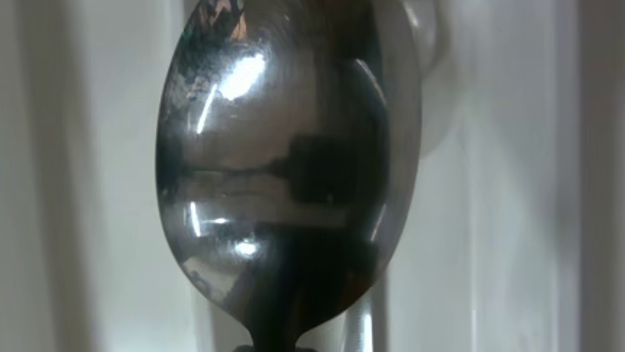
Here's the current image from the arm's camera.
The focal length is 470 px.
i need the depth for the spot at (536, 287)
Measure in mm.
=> Roughly 175mm.
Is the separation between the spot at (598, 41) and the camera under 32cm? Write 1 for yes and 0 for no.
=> 1
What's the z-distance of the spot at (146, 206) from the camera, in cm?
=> I'd say 19.0cm.
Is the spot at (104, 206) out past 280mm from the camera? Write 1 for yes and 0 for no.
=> 0
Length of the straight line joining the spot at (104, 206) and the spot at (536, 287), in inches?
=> About 6.8in, straight-line.
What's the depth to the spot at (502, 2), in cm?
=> The depth is 17.0cm.
